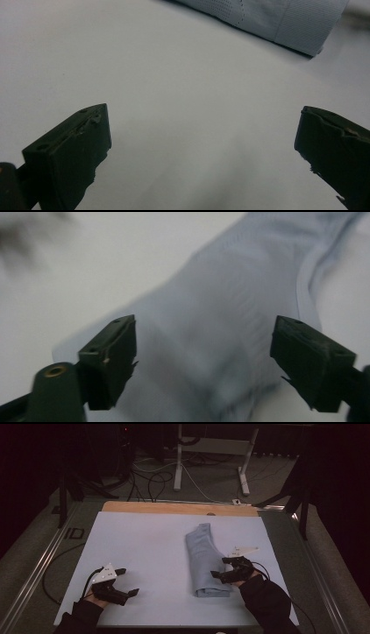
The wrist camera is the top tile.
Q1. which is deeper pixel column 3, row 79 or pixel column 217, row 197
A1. pixel column 3, row 79

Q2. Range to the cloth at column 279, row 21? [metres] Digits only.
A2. 0.247

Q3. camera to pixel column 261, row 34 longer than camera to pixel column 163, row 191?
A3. yes

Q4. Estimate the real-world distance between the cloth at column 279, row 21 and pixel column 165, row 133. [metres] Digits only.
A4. 0.212

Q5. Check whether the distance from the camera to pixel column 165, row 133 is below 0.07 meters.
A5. no

